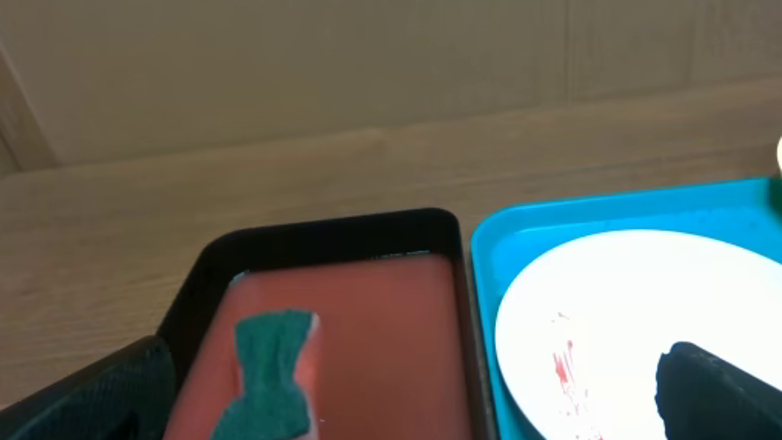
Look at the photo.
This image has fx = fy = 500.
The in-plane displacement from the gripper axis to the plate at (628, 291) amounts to 13.6 cm right and 12.8 cm down.
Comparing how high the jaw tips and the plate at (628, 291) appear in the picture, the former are lower.
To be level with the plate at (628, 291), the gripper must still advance 18.7 cm.
